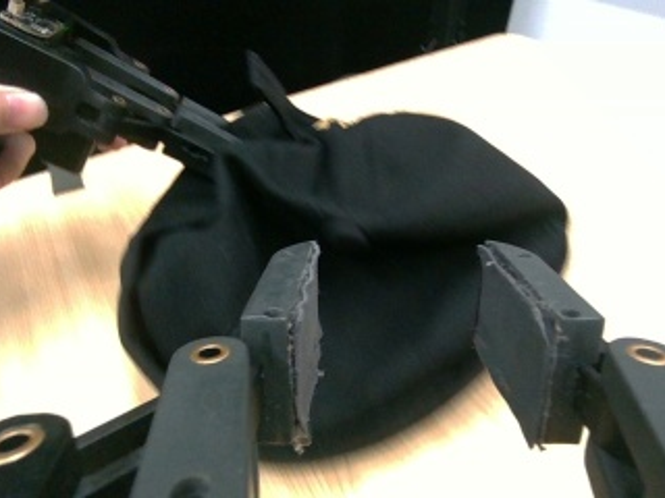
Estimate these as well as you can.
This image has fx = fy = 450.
How much farther away does pixel x=7, y=324 sit than pixel x=113, y=131? Report lengths in mm.

48

What depth would a depth sensor at the camera report for pixel x=410, y=476? Report lengths in mm.

179

Need depth of pixel x=57, y=241 from the camera. Report lengths in mm.

293

Tell me how far into the scene pixel x=584, y=386 sits, measured from the camera. Report lengths in mm.

71

